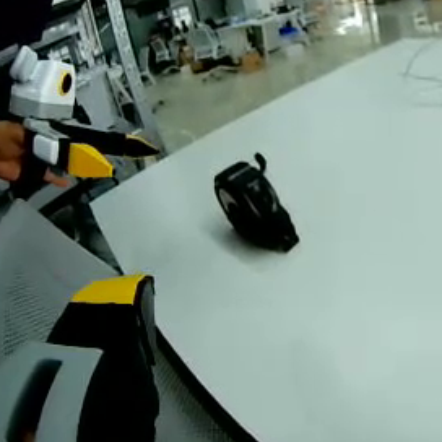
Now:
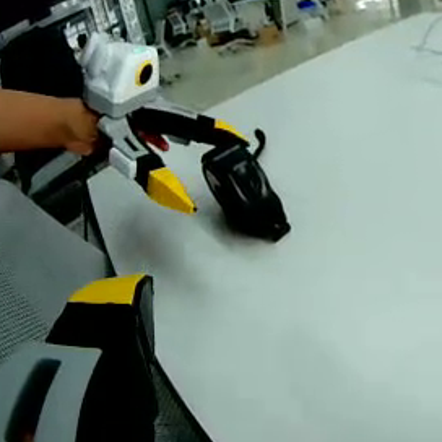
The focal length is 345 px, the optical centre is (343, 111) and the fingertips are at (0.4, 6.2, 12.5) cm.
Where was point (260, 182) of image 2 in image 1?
[271, 199]
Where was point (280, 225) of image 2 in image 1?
[289, 236]
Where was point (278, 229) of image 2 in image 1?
[288, 241]
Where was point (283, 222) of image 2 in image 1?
[293, 235]
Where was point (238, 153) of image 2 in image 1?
[249, 173]
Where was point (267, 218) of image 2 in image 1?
[277, 231]
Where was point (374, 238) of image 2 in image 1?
[376, 246]
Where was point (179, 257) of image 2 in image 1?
[193, 268]
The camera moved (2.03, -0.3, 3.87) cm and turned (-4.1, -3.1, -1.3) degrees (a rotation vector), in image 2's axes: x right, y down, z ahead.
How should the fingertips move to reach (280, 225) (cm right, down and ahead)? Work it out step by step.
Match in image 1: (289, 236)
Lens distortion: small
Corrected for the turn = (289, 236) rotated by (4.1, 3.1, 1.3) degrees = (307, 207)
Disparity in x = 307 - 280 = 27 px
Pixels from centre = 307 - 343 = -36 px
Depth = (focal length * move right - pixels from centre * move ahead) / disparity = (345 * 2.03 - (-36) * 3.87) / 27 = (700.35 - (-139.32)) / 27 = 839.67 / 27 = 31.1 cm
Right of the camera ~ -6.0 cm
Down from the camera ~ 10.8 cm
Offset = (right, down, depth) - fingertips = (-6.0, 10.8, 31.1) - (0.4, 6.2, 12.5) = (-6.4, 4.6, 18.6) cm
Would the fingertips close on that exact spot? no
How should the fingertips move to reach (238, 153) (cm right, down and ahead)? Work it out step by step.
Match in image 1: (249, 173)
Lens distortion: small
Corrected for the turn = (249, 173) rotated by (4.1, 3.1, 1.3) degrees = (269, 145)
Disparity in x = 269 - 238 = 31 px
Pixels from centre = 269 - 343 = -74 px
Depth = (focal length * move right - pixels from centre * move ahead) / disparity = (345 * 2.03 - (-74) * 3.87) / 31 = (700.35 - (-286.38)) / 31 = 986.73 / 31 = 31.8 cm
Right of the camera ~ -10.1 cm
Down from the camera ~ 4.0 cm
Offset = (right, down, depth) - fingertips = (-10.1, 4.0, 31.8) - (0.4, 6.2, 12.5) = (-10.5, -2.2, 19.3) cm
Would the fingertips close on that exact spot? no
